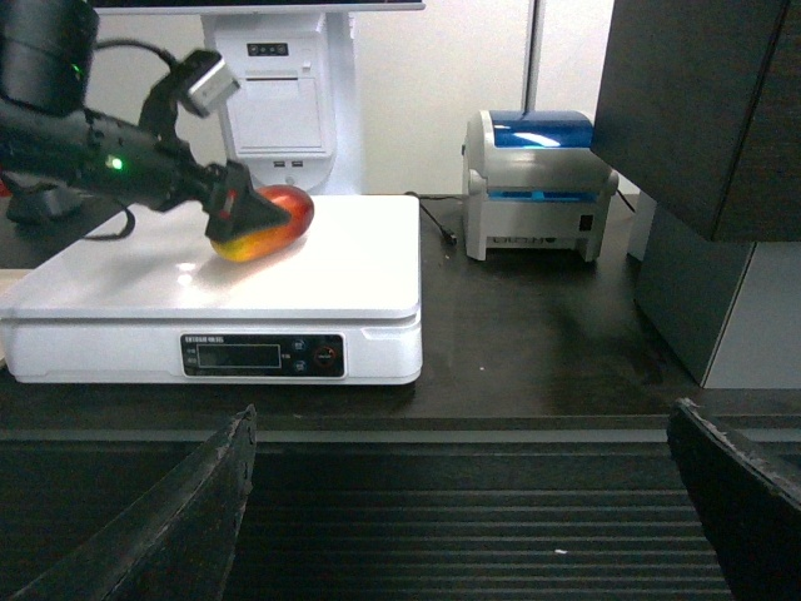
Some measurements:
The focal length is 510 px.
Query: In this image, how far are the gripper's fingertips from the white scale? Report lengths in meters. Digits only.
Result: 0.367
